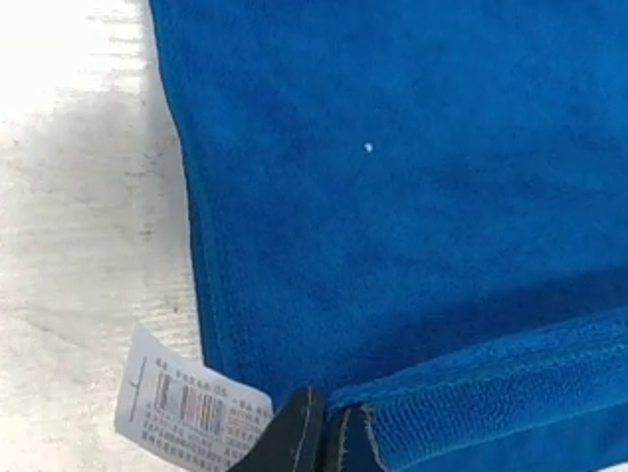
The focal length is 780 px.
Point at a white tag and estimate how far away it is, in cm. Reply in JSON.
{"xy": [199, 419], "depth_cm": 15.2}
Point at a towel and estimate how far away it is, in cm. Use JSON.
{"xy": [581, 137], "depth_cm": 26.6}
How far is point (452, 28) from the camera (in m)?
0.25
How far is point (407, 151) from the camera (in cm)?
24.8
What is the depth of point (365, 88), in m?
0.24
